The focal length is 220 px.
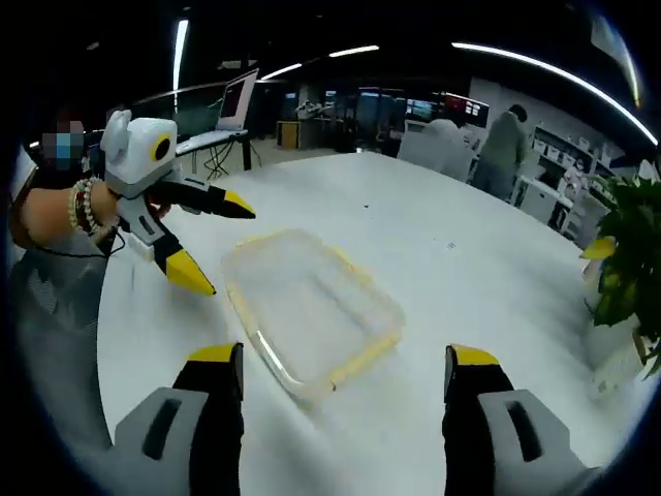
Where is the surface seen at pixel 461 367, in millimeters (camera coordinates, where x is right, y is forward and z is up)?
(54, 75, -51)

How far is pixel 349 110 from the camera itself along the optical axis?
440.2cm

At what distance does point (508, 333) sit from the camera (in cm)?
21.4

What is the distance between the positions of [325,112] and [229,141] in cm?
507.4

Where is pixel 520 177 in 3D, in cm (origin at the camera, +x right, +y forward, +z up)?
(204.4, 172.4, 83.5)

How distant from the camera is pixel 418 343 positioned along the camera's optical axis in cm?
21.4

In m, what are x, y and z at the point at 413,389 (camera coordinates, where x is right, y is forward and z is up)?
(0.072, 0.170, -0.132)

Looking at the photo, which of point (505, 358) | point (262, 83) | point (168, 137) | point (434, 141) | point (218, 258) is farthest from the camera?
point (262, 83)

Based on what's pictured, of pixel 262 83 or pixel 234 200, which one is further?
pixel 262 83

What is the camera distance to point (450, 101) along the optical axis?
90.29 inches

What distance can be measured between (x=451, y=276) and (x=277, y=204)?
0.39m

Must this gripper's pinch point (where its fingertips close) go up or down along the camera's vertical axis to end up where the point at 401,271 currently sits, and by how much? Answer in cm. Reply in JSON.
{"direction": "up", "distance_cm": 2.6}

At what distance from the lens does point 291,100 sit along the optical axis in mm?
4550

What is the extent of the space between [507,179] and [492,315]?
220.7 cm

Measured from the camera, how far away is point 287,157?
13.844 ft

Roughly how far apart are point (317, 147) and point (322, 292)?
18.282 ft

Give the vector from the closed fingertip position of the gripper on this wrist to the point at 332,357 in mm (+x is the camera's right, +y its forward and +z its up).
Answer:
(-18, 72, -50)

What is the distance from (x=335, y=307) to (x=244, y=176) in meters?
0.62

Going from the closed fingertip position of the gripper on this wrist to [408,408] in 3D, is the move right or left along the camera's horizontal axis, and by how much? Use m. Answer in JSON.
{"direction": "right", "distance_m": 0.052}

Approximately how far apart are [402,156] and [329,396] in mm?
1419

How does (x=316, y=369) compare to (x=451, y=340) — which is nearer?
(x=316, y=369)

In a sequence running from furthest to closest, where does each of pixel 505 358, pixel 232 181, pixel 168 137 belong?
1. pixel 232 181
2. pixel 505 358
3. pixel 168 137

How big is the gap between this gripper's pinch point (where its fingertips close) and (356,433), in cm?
9.9

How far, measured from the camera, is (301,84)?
14.304ft

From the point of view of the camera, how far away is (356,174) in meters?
0.72

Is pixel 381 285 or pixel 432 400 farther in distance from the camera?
pixel 381 285

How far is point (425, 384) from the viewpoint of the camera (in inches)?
6.82
